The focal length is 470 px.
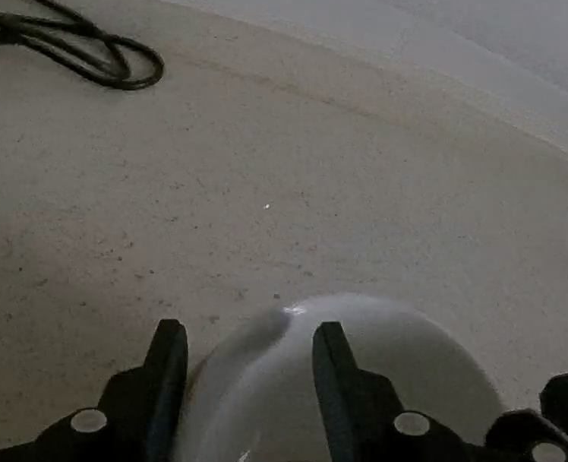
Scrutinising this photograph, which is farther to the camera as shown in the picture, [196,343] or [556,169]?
[556,169]

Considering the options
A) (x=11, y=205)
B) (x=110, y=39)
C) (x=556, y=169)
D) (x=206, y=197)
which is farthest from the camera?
(x=556, y=169)

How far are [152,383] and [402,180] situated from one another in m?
0.255

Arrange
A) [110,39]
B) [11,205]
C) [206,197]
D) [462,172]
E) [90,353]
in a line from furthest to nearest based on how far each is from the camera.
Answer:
[462,172], [110,39], [206,197], [11,205], [90,353]

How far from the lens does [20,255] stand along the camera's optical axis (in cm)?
18.9

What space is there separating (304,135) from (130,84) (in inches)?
4.76

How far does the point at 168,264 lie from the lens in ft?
0.707

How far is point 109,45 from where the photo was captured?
0.302 metres

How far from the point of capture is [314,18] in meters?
0.319

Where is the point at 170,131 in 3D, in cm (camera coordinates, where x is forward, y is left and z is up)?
(27.2, 6.8, 6.0)

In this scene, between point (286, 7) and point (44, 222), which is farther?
point (286, 7)

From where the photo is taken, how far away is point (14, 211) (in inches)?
7.92

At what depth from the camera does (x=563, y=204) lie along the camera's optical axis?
37.9 centimetres

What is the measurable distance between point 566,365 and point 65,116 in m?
0.352

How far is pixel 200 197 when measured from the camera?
247 mm

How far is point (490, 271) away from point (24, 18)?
37.7 cm

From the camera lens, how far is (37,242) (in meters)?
0.197

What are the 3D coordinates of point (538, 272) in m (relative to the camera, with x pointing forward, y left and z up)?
(0.303, -0.185, -0.032)

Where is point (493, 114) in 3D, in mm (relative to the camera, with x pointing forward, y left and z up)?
(370, -185, 99)

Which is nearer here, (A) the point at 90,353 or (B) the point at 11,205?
(A) the point at 90,353

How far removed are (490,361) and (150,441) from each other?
0.702ft

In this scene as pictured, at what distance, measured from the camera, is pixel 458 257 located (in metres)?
0.283
